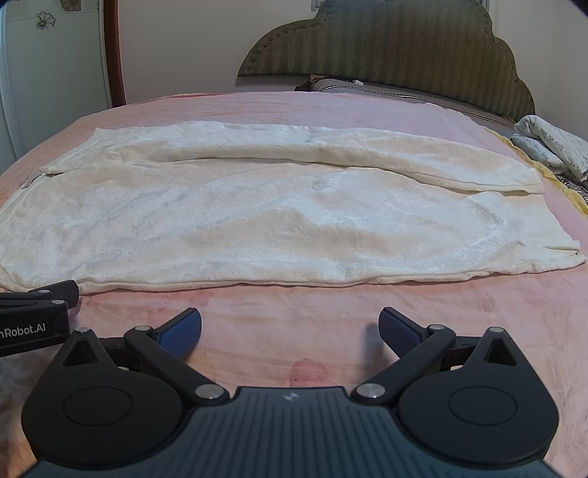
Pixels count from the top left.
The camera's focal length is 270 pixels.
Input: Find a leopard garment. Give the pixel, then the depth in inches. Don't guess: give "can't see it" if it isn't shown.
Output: can't see it
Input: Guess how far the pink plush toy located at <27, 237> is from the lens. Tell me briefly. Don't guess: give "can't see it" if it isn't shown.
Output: can't see it
